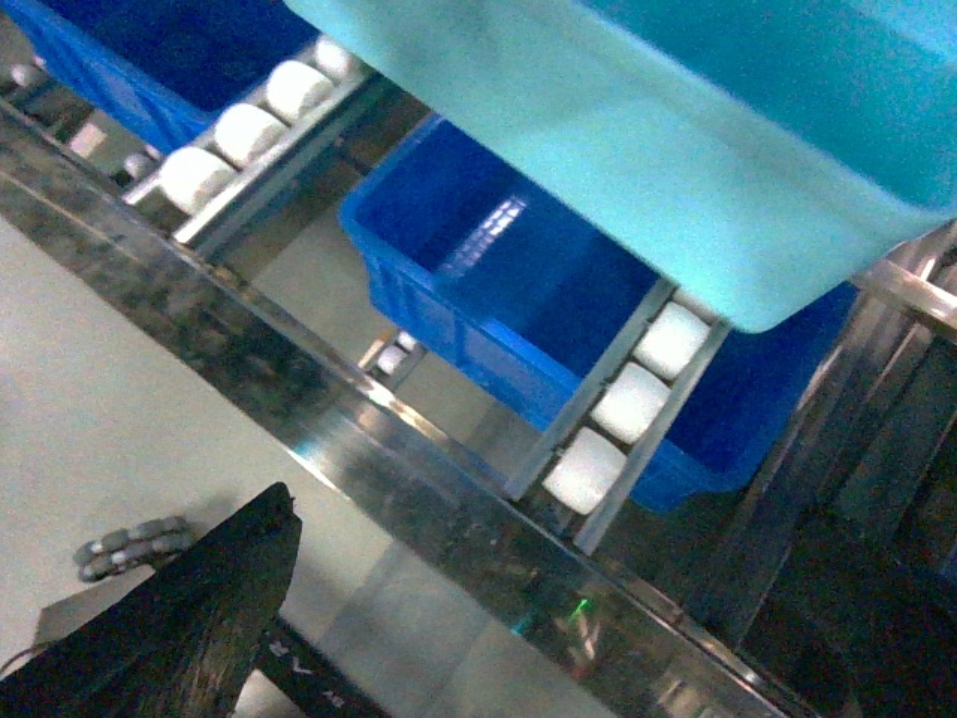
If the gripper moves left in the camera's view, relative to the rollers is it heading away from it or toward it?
Away from it.
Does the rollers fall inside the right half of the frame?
Yes.
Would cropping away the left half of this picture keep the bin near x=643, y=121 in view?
Yes.
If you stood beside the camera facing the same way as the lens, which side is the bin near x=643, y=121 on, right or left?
Right.
